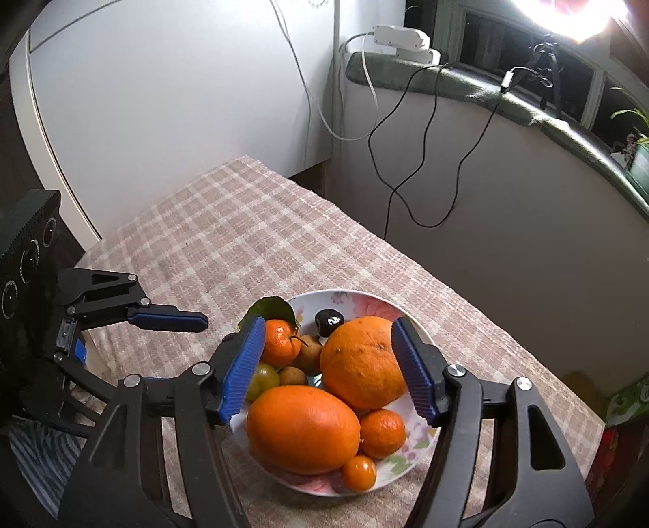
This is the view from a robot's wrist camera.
In this photo, of the spot at pixel x=123, y=218 and the spot at pixel x=430, y=287, the one closer to the camera is the spot at pixel x=430, y=287.
The spot at pixel x=182, y=392 is at a depth of 59 millimeters.
Depth comparison of the spot at pixel x=379, y=120 and the spot at pixel x=415, y=434: the farther is the spot at pixel x=379, y=120.
The distance between the lens and the spot at pixel x=115, y=230 is 350 millimeters.
